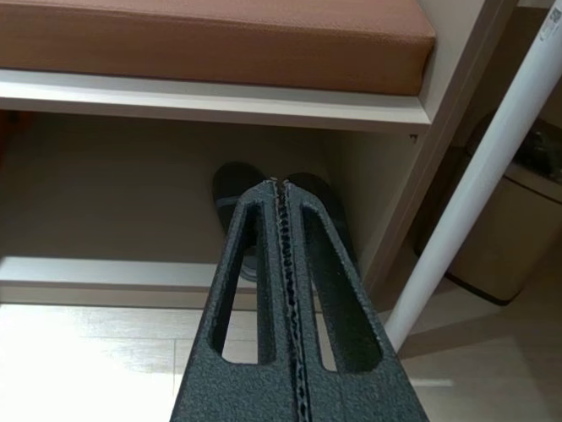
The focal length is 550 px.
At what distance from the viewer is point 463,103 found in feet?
2.22

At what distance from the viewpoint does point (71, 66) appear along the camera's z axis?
2.112 feet

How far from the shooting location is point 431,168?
748 mm

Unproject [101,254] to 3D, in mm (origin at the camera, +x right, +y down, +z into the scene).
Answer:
(-313, 74, 913)

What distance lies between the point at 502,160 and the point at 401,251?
1.574 ft

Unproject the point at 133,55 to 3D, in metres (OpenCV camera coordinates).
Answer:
(-0.181, -0.188, 0.645)

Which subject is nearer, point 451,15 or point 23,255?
point 451,15

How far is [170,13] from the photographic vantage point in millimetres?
620

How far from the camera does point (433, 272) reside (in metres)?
0.76

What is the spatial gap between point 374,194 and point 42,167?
24.71 inches

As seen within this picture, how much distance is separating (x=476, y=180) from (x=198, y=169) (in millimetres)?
578

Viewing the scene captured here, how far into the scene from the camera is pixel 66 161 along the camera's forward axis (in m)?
1.03

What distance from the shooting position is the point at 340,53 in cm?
67.8

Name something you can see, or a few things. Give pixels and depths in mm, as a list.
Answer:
- bin (527, 211): 913 mm

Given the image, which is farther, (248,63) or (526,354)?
(526,354)

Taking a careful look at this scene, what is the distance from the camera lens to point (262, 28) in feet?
2.12

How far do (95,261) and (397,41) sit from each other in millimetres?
586

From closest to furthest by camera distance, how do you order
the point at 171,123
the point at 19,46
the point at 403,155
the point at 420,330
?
the point at 19,46, the point at 403,155, the point at 420,330, the point at 171,123
